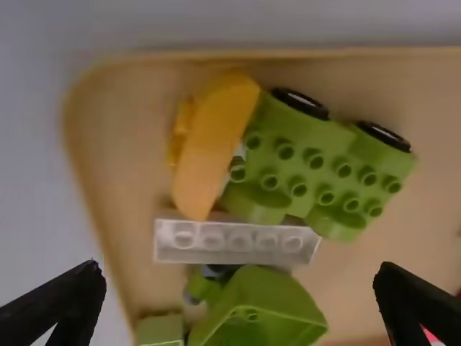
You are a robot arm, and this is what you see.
fingertip-to-white brick at (234, 241) lateral offset (centimeters): left: 0.2
the white brick at (234, 241) depth (centimeters): 16.3
